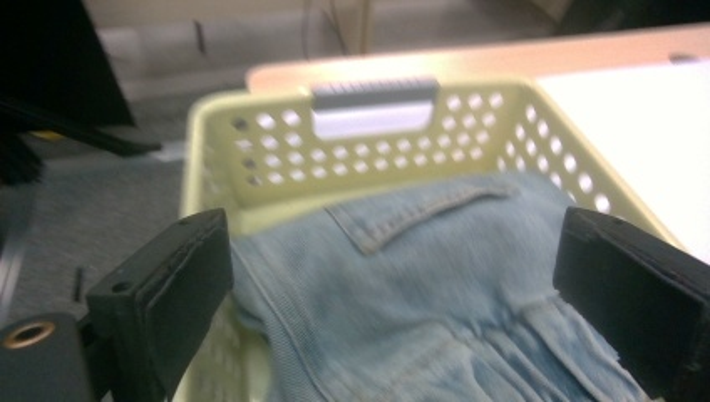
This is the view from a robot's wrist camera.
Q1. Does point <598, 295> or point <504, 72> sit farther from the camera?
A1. point <504, 72>

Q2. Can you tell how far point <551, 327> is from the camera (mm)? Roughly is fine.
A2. 153

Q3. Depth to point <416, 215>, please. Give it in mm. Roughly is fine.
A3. 183

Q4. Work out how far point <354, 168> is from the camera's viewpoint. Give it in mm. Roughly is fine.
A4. 260

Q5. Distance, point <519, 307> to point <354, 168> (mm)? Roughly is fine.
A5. 142

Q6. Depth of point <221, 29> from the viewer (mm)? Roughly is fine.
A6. 1615

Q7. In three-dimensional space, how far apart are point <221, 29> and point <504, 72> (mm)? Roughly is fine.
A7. 1551

